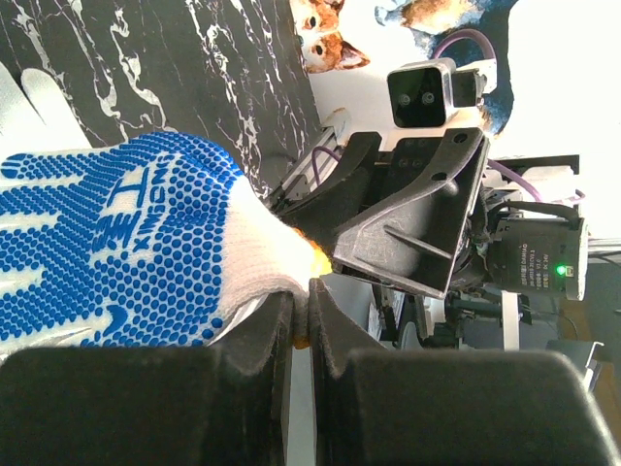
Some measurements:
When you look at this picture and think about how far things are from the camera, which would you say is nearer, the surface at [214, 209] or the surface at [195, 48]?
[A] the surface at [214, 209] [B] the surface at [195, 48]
A
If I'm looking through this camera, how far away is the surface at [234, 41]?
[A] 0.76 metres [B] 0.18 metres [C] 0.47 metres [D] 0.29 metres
C
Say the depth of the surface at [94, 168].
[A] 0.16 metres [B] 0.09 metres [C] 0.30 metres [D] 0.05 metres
A
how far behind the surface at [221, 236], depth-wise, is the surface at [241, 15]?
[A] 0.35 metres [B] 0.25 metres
A
